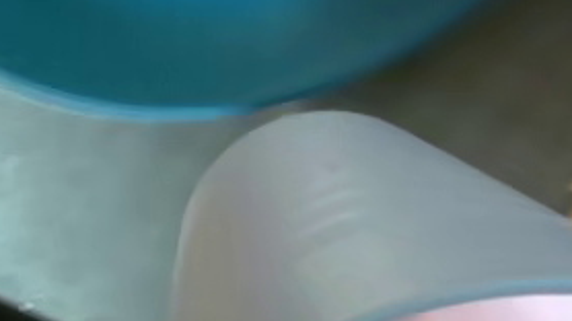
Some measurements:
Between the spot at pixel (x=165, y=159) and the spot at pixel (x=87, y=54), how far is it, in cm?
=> 5.3cm
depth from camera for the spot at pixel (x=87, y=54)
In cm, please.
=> 17.0cm
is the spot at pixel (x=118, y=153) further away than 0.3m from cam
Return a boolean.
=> false
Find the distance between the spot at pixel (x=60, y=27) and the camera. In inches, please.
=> 6.9in
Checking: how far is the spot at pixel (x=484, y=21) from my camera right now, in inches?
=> 8.4in
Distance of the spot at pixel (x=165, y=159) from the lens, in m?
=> 0.214m
